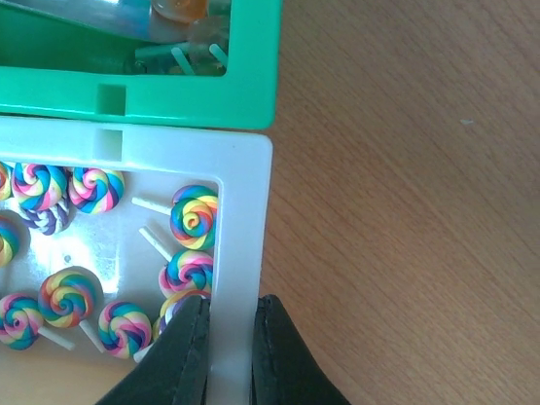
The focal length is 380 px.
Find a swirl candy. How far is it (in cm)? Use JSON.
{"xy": [126, 332], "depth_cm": 16.3}
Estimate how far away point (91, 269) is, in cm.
17.1
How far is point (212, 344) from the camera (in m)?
0.081
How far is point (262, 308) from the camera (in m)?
0.079
